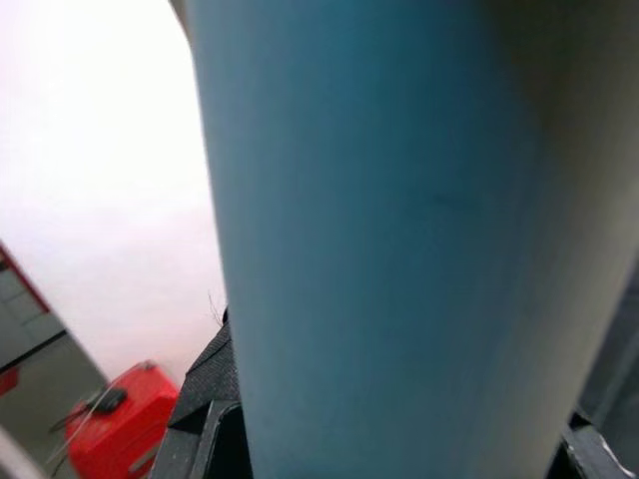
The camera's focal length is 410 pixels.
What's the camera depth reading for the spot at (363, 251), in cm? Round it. 5 cm
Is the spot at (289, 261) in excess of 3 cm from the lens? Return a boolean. true
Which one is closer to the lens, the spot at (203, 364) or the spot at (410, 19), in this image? the spot at (410, 19)
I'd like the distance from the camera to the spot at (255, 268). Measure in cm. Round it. 5 cm
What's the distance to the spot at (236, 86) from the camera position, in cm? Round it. 4 cm
